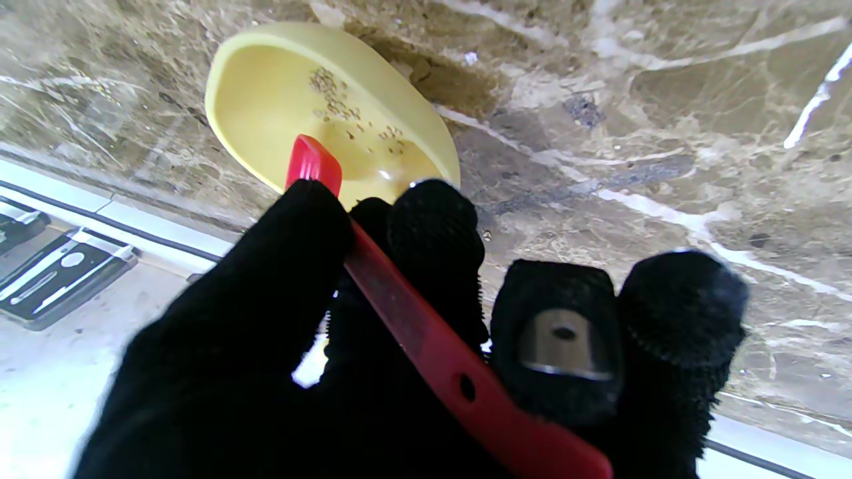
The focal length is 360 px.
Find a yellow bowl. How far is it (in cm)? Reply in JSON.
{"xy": [320, 113], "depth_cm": 15.3}
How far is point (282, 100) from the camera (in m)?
0.14
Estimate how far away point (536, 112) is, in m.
0.14
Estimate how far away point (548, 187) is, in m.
0.17
